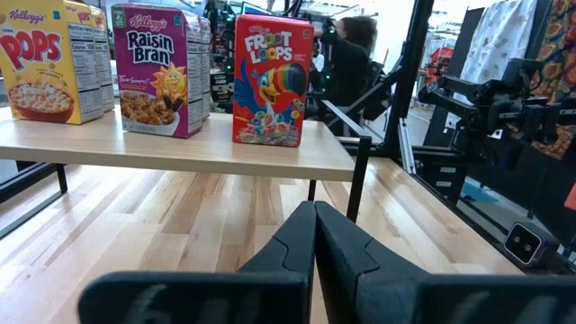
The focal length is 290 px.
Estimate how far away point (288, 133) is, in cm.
31.0
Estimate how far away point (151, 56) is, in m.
0.267
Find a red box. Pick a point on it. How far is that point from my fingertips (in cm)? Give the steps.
Where the fingertips would meet: at (317, 215), depth ~ 11.0 cm
Red box: at (273, 54), depth ~ 28.1 cm
Forward = object depth - fingertip depth = 28.1 - 11.0 = 17.1 cm
Right of the fingertips ~ -2.6 cm
Down from the fingertips ~ -12.5 cm
Straight-line distance = sqrt(forward**2 + right**2 + down**2) = sqrt(17.1**2 + (-2.6)**2 + (-12.5)**2) = 21.3 cm
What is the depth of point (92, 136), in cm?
28.8
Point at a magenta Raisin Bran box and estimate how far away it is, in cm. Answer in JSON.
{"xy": [157, 34], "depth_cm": 26.1}
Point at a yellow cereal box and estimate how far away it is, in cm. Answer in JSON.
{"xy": [47, 35], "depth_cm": 28.2}
